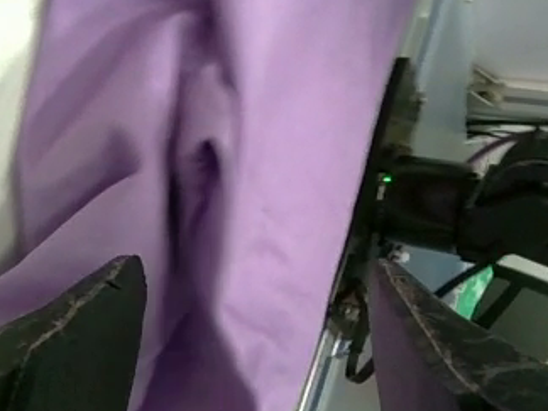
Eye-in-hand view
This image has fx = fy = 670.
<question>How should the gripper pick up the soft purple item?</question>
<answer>Pinch a raised fold gently</answer>
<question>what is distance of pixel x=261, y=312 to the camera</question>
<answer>286 mm.</answer>
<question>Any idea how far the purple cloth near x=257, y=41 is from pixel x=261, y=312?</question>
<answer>129 mm.</answer>
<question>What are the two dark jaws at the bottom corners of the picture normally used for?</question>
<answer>They are used to grasp and hold objects.</answer>
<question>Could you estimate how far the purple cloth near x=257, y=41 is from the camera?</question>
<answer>198 mm.</answer>
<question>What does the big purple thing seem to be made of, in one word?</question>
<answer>Fabric</answer>
